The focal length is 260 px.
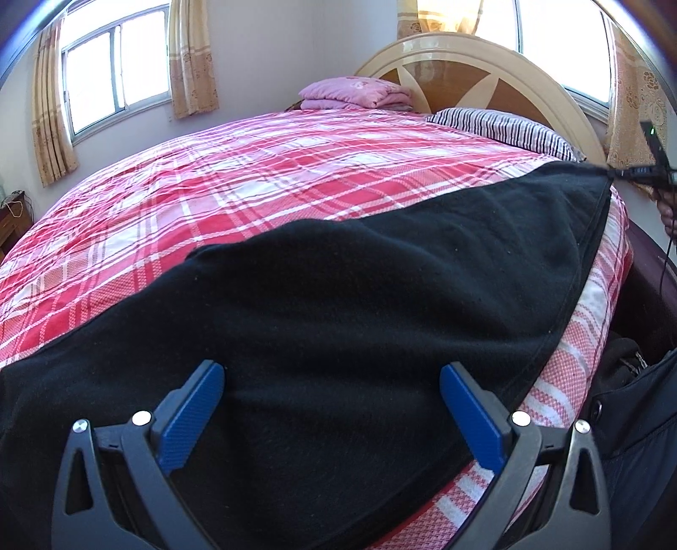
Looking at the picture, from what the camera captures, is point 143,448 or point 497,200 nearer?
point 143,448

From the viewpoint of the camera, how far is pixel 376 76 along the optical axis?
4.081 ft

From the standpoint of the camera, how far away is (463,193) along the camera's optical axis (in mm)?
214

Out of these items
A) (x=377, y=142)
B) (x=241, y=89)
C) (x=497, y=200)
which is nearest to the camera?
(x=497, y=200)

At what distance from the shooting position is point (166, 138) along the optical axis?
1492mm

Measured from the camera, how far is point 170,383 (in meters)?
0.10

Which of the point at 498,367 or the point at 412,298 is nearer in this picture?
the point at 498,367

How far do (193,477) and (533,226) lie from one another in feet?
0.99

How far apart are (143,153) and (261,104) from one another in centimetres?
142.8

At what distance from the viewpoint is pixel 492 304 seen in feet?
0.42

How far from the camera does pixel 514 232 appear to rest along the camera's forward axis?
0.18 m

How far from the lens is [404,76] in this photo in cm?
108.9

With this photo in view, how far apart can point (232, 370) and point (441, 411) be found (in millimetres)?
92

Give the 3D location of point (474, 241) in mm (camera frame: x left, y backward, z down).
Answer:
(-104, -166, -34)

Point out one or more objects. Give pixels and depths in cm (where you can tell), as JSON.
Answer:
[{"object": "headboard", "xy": [478, 72]}, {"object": "black pants", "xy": [360, 305], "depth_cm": 12.7}, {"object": "bed", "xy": [212, 203], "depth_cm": 23.6}]

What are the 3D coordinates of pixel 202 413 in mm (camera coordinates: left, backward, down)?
(48, -80, 47)

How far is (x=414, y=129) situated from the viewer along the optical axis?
61.4 cm

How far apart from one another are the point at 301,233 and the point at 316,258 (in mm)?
18
